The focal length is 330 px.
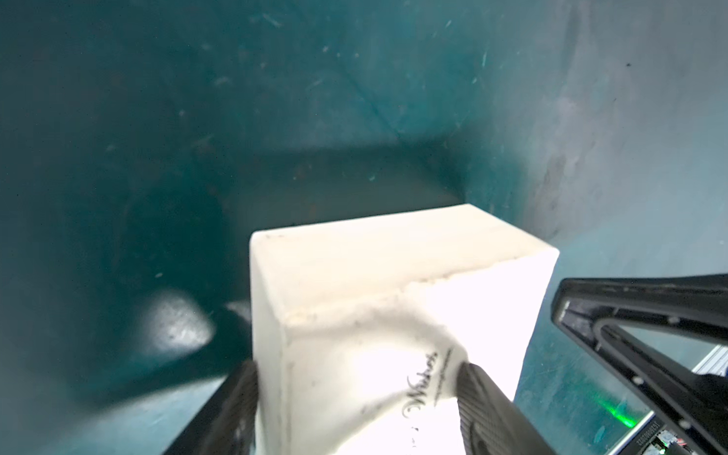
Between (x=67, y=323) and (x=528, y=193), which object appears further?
(x=528, y=193)

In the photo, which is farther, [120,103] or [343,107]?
[343,107]

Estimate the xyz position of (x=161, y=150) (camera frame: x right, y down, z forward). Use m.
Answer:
(-0.044, -0.016, 0.069)

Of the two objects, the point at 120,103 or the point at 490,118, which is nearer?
the point at 120,103

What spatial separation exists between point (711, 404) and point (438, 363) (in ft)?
0.330

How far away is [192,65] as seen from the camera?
0.066 meters

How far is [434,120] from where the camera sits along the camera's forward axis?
0.326ft

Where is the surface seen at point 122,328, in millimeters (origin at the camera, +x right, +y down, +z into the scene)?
(-58, 22, 80)

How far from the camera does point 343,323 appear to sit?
0.071m

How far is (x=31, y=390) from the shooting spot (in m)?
0.075

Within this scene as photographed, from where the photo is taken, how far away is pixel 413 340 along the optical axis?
3.28 inches

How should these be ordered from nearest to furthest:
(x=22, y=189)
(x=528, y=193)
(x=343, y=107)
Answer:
(x=22, y=189), (x=343, y=107), (x=528, y=193)

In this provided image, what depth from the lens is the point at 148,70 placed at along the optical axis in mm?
63

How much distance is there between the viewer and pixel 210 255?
8.3 cm

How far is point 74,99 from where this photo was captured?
6.0cm

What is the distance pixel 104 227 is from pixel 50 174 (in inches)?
0.52

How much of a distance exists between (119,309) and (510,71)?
0.419 ft

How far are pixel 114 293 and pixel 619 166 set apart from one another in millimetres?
203

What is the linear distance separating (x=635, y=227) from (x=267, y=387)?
0.211 metres

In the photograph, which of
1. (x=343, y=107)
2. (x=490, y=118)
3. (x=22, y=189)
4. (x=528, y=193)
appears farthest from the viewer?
(x=528, y=193)

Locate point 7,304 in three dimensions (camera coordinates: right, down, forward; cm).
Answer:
(-7.2, 1.4, 6.7)

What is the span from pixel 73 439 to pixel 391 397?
0.079m

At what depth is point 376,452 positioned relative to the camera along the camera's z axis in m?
0.093
